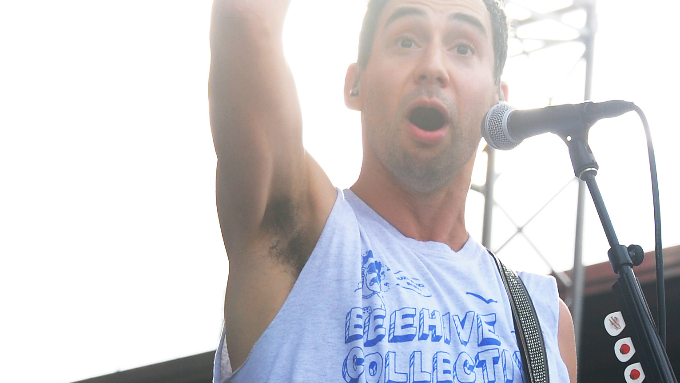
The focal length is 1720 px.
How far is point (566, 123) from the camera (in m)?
2.594
